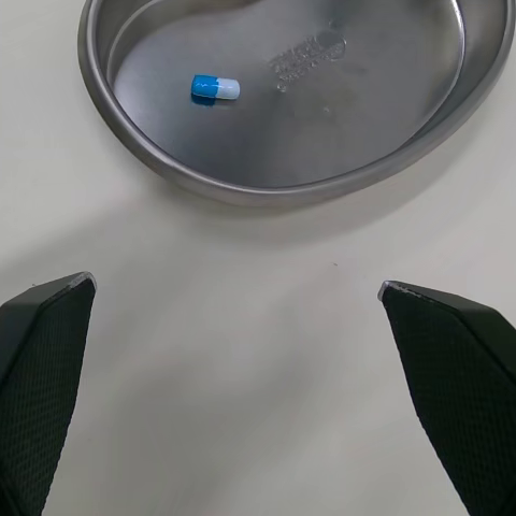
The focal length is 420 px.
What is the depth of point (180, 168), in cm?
13.5
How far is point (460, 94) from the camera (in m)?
0.173
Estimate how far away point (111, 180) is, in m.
0.157
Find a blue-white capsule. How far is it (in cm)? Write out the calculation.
Position in the image: (210, 86)
Opposite edges: (193, 84), (239, 92)
Apparent span = √((239 - 193)² + (92 - 84)²) = 47 px
Actual span ≈ 1.9 cm
Distance = focal length · actual span / apparent span = 420 · 1.9 / 47 = 17.0 cm
